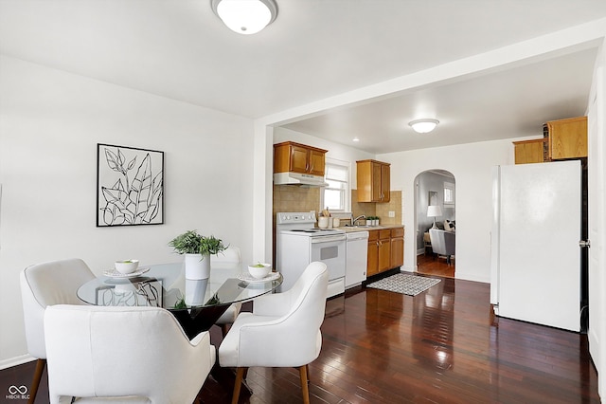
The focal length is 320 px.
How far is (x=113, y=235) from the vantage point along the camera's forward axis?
307cm

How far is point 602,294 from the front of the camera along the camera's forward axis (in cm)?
202

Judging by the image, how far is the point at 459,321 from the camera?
354 cm

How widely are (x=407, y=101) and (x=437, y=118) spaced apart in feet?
2.96

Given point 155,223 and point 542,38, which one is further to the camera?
point 155,223

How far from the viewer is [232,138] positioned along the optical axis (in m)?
4.10

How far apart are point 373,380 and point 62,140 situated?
3.17m

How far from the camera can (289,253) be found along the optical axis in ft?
14.7

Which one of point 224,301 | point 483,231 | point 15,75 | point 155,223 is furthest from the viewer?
point 483,231

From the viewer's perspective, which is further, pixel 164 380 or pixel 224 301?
pixel 224 301

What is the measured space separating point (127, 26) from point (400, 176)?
560cm

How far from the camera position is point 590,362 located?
261 centimetres

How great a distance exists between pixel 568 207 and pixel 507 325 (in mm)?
1379

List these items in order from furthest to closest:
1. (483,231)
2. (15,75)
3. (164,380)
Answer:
(483,231)
(15,75)
(164,380)

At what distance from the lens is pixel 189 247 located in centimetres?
218

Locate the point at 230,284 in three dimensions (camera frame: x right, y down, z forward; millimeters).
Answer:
(-469, 536, 2092)

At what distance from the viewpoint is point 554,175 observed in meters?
3.39

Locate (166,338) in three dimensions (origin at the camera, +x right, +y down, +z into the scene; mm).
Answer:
(-532, 528, 1257)

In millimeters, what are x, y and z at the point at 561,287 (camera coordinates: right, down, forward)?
(2662, 881, 3324)

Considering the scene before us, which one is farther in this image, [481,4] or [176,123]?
[176,123]

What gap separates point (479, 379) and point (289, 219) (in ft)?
10.1

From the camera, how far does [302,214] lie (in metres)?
5.06

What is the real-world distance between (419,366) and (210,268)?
5.90 feet
